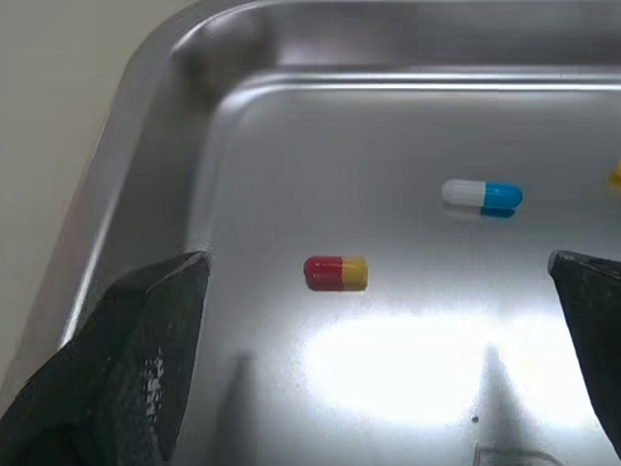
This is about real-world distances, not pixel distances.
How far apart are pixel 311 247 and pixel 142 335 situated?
88 millimetres

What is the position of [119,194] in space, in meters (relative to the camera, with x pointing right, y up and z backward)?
(-0.051, 0.011, -0.136)

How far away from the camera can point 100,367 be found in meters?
0.060

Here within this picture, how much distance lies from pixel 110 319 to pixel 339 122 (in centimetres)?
12.4

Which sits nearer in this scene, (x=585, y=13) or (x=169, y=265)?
(x=169, y=265)

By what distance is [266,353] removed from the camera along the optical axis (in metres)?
0.136

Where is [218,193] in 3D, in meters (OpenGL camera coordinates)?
(-0.030, 0.013, -0.167)

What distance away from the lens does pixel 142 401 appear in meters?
0.067

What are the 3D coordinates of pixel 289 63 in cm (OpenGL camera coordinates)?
(-0.7, 6.2, -17.9)

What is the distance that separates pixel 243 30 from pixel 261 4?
1.1 cm

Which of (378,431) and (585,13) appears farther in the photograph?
(585,13)

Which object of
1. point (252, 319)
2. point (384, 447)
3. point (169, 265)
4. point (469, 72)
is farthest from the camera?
point (469, 72)

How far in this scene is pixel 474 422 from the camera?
119 millimetres

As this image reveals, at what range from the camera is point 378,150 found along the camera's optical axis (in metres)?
0.168

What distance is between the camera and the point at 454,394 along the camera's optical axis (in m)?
0.123

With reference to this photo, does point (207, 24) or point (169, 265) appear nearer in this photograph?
point (169, 265)

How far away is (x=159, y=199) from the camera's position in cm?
14.9

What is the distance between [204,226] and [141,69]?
0.054m

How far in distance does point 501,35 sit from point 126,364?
161mm

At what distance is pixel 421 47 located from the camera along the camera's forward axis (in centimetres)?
17.2

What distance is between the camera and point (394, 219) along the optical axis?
153 millimetres

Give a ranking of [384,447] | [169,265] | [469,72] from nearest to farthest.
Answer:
[169,265] → [384,447] → [469,72]
